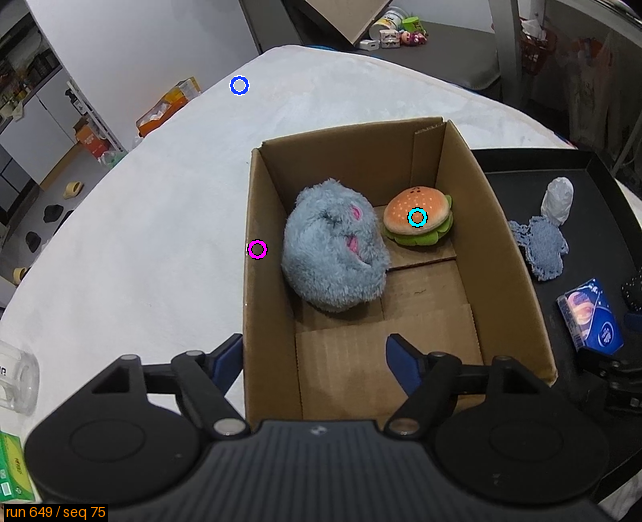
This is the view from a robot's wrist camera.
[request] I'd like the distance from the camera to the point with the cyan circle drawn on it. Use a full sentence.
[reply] The point with the cyan circle drawn on it has a depth from the camera of 21.7 cm.
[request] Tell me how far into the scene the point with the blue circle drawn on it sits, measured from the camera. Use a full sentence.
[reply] The range from the camera to the point with the blue circle drawn on it is 50.0 cm.
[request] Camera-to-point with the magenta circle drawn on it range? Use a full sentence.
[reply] The z-distance from the camera to the point with the magenta circle drawn on it is 18.1 cm.
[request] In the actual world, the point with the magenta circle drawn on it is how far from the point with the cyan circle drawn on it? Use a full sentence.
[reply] The point with the magenta circle drawn on it and the point with the cyan circle drawn on it sit about 12.2 cm from each other.
